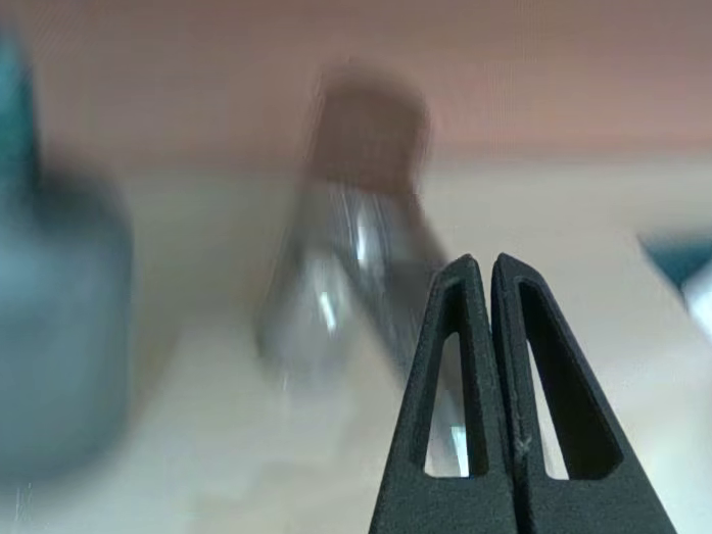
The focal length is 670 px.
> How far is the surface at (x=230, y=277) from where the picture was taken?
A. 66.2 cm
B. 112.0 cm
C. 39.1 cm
C
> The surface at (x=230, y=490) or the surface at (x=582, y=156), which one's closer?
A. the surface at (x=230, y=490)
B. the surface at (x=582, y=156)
A
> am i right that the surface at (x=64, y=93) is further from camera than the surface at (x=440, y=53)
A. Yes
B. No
B
